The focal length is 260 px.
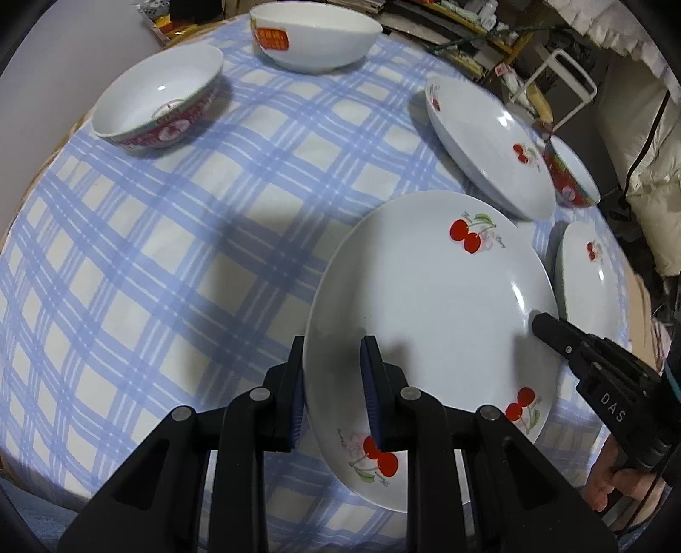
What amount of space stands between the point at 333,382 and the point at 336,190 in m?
0.125

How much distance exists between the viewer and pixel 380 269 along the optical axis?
0.460 feet

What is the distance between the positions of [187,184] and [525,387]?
27.9 centimetres

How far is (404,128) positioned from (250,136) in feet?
0.437

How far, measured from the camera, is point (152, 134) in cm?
12.1

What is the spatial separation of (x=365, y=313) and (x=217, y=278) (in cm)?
9.0

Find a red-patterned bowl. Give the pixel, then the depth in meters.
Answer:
(159,98), 0.153 meters

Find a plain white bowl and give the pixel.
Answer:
(315,36)

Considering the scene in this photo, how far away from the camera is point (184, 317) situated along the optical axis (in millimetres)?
139

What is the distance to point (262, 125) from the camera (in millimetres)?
174

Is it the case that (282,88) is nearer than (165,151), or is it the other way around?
(165,151)

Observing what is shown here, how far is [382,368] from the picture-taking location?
0.093m

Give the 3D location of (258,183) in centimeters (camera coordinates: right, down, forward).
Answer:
(-5.3, -6.4, 16.5)

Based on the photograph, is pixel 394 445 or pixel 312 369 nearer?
pixel 394 445

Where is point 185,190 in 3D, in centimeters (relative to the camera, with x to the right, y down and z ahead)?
(-10.5, -6.0, 15.3)

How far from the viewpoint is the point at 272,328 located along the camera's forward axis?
0.149 meters

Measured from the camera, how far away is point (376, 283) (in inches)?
5.49

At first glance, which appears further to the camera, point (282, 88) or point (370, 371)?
point (282, 88)

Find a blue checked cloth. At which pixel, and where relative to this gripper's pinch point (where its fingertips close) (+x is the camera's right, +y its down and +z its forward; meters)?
[170,255], offset (-0.106, -0.049, 0.013)

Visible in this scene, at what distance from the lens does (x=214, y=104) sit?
174 mm
